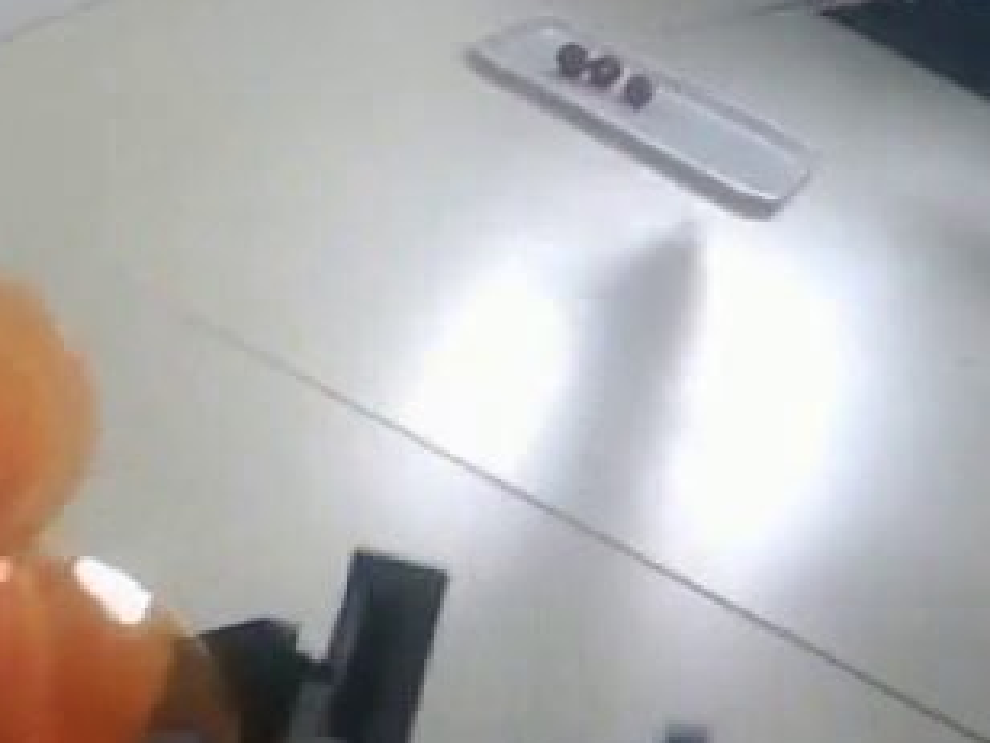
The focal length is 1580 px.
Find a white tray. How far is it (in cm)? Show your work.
Pixel: (744, 162)
Edge pixels: (502, 33), (795, 189)
Size in the image = √((795 - 502)² + (189 - 33)²) = 332 px
Real size ≈ 24.3 cm
Distance = focal length · real size / size in the image = 1580 · 24.3 / 332 = 115.6 cm
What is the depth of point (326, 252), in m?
0.793
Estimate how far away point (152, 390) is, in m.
0.639
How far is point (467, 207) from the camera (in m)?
0.896
